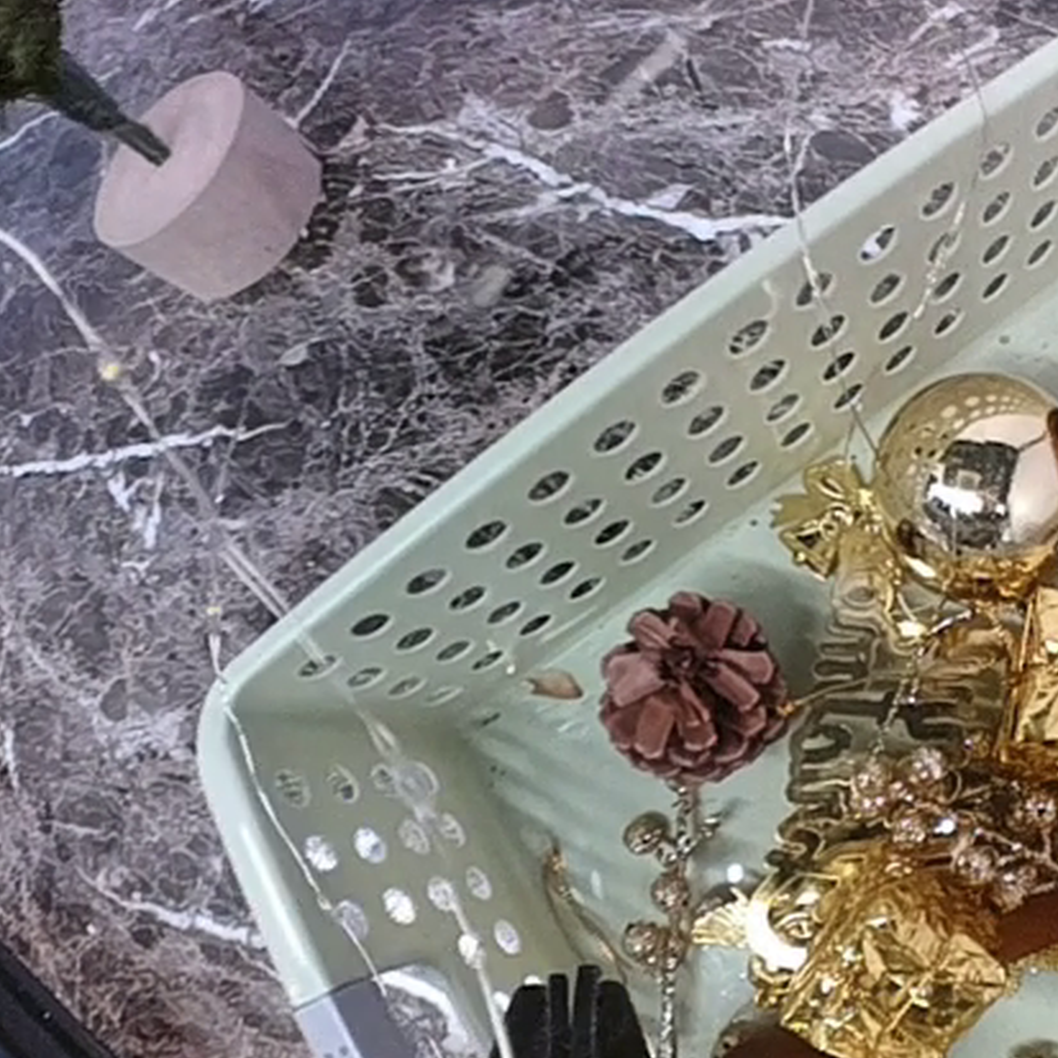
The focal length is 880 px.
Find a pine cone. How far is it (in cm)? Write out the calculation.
Location: (695, 700)
Opposite edges: (651, 610), (727, 772)
Size in the image = sqrt((727 - 651)^2 + (772 - 610)^2) = 179 px
Actual size ≈ 3.7 cm
Depth = focal length * actual size / size in the image = 880 * 3.7 / 179 = 18.2 cm
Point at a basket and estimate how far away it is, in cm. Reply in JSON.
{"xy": [1002, 244], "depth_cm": 16.2}
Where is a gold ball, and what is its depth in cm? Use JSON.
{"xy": [984, 470], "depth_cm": 15.4}
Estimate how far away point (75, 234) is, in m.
0.371
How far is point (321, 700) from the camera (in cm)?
18.1
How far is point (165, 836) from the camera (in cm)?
27.0
